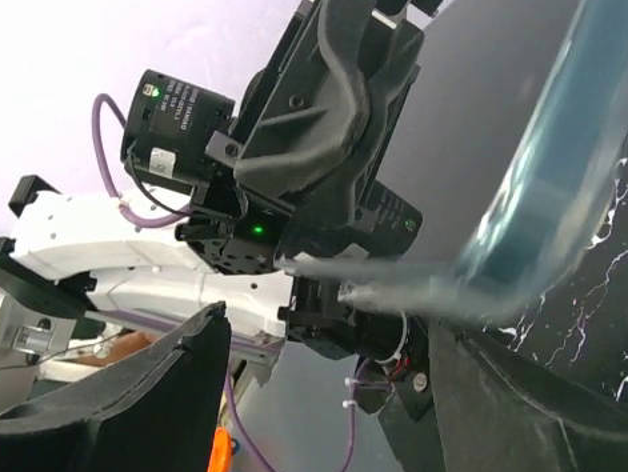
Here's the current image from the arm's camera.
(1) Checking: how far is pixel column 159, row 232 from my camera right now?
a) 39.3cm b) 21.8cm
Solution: a
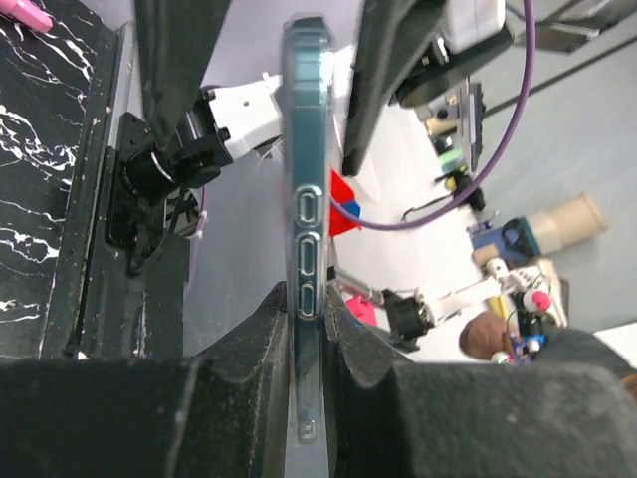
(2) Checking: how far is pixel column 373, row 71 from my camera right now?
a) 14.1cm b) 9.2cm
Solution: b
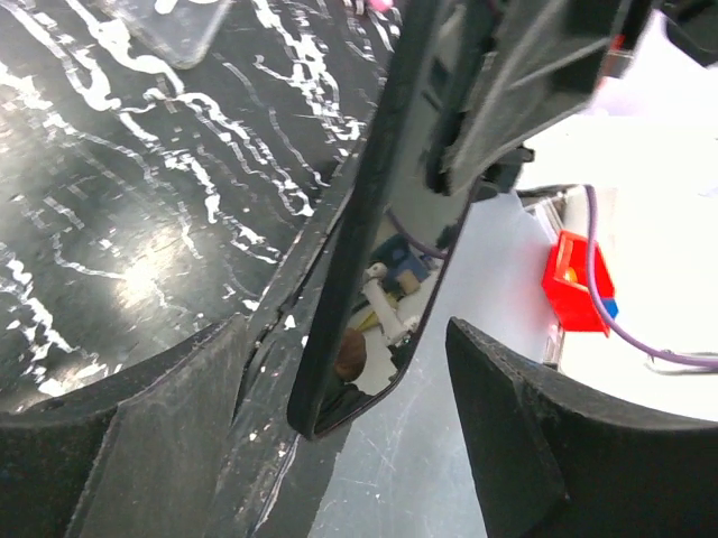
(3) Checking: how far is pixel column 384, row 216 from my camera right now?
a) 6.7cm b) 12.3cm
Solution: b
